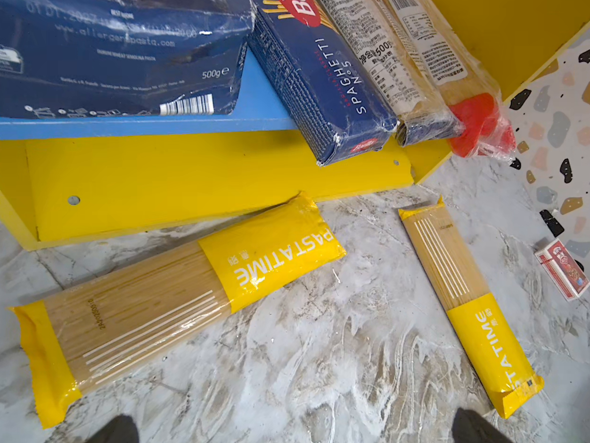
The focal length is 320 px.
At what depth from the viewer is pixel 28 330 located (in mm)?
236

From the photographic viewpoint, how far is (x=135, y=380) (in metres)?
0.263

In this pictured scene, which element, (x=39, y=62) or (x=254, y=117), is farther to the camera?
(x=254, y=117)

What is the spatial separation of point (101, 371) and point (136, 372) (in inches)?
1.33

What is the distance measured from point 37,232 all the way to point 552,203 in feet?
2.765

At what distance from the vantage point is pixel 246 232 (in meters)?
0.335

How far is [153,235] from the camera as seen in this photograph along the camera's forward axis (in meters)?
0.328

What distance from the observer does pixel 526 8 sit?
0.362 m

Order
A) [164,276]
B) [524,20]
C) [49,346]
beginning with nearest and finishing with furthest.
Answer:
[49,346], [164,276], [524,20]

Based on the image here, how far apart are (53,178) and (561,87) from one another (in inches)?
32.70

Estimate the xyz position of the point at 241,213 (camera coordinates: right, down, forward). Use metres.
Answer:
(-0.062, -0.007, 0.372)

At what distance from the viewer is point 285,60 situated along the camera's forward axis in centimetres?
25.2

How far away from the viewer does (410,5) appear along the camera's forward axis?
38.4cm

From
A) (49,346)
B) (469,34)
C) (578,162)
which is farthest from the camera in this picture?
(578,162)

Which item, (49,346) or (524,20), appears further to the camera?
(524,20)

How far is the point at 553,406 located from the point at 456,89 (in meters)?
0.410

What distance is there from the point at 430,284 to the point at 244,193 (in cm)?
27.6

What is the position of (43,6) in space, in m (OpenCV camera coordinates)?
(-0.108, -0.085, 0.146)

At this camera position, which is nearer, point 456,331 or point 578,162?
point 456,331

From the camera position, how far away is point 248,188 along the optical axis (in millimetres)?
383

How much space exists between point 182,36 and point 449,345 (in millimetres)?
414

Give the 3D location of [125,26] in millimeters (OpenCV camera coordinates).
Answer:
(-81, -85, 161)

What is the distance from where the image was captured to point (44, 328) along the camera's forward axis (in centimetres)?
23.8
